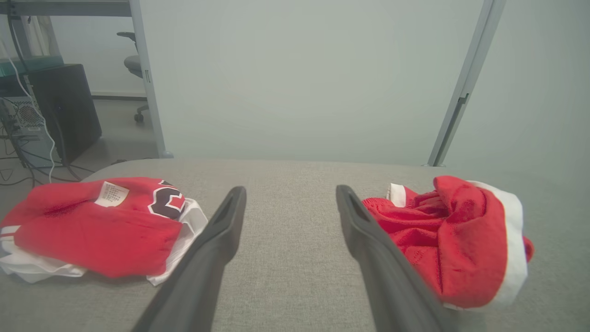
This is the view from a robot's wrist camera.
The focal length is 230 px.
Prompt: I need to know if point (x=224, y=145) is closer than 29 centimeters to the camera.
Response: No.

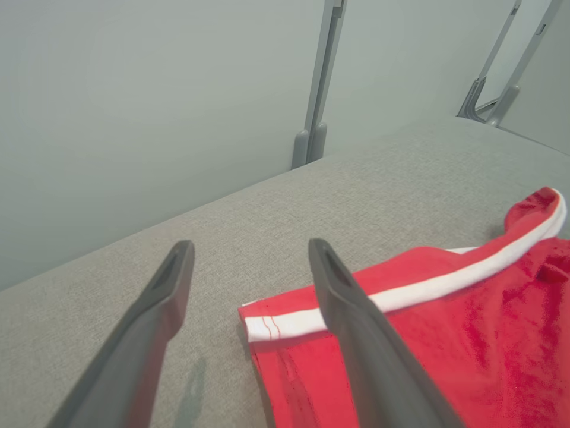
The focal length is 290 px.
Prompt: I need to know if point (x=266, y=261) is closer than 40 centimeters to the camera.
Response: Yes.

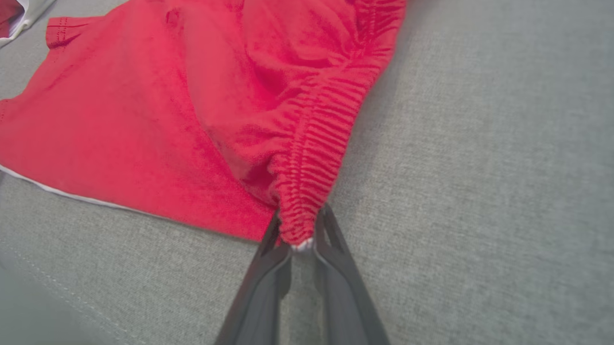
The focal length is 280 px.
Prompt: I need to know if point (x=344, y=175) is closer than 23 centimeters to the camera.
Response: Yes.

